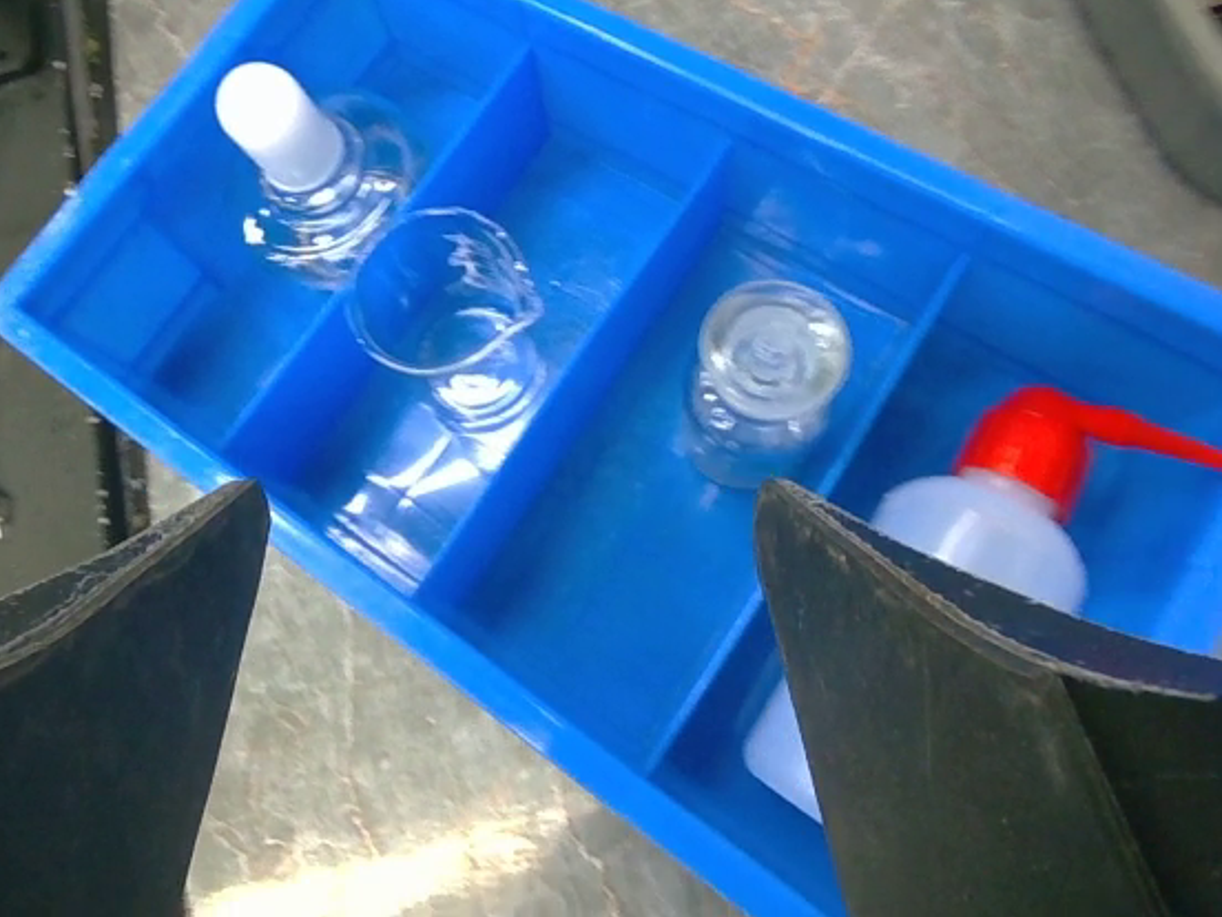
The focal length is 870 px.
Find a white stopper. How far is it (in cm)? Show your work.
Location: (268, 116)
Endpoints: (231, 74), (326, 179)
Apparent size = √((326 - 231)² + (179 - 74)²) = 142 px
True size ≈ 4.5 cm
Depth = focal length · true size / apparent size = 870 · 4.5 / 142 = 27.6 cm
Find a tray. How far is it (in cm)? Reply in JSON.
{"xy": [589, 599], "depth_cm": 30.4}
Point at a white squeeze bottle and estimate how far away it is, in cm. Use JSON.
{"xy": [988, 519], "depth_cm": 24.3}
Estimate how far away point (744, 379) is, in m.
0.23
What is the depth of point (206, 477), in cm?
25.0
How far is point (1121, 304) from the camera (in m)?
0.24
